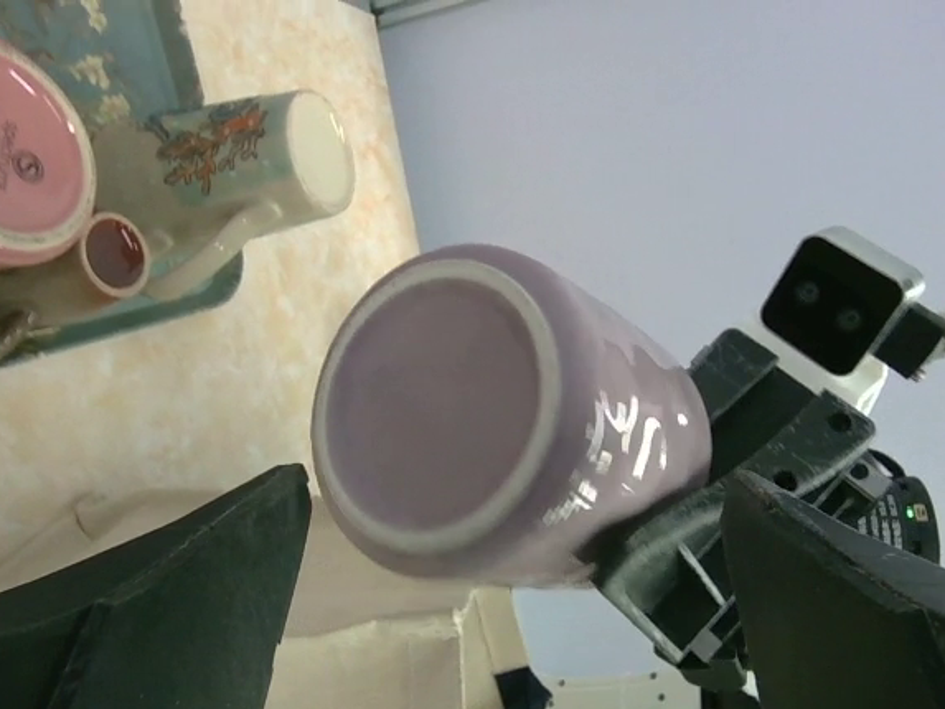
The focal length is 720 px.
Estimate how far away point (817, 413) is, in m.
0.23
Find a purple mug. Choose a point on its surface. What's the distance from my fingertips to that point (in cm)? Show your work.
Where the fingertips would meet: pixel (508, 488), depth ≈ 14.9 cm
Purple mug: pixel (513, 424), depth ≈ 14.7 cm
Forward = object depth − fingertip depth = 14.7 − 14.9 = -0.2 cm
Right of the fingertips ≈ 0.1 cm
Down from the fingertips ≈ -1.3 cm
Total distance = √(forward² + right² + down²) = √((-0.2)² + 0.1² + (-1.3)²) = 1.3 cm
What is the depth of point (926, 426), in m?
0.81
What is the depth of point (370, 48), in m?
0.80
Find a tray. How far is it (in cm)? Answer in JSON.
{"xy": [109, 45], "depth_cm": 45.7}
